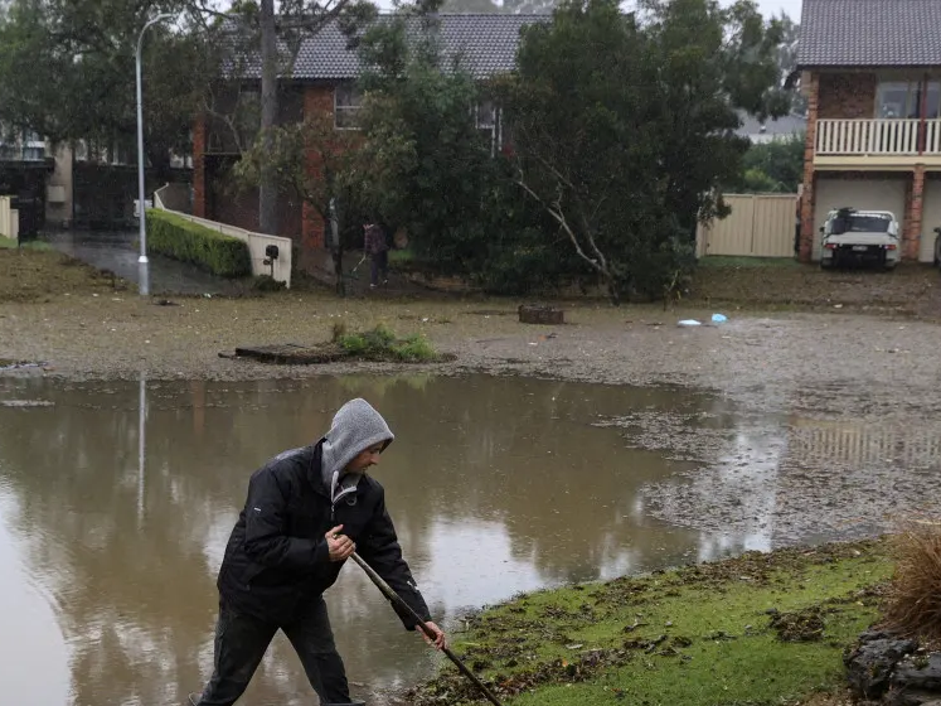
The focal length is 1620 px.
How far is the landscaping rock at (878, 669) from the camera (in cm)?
728.1
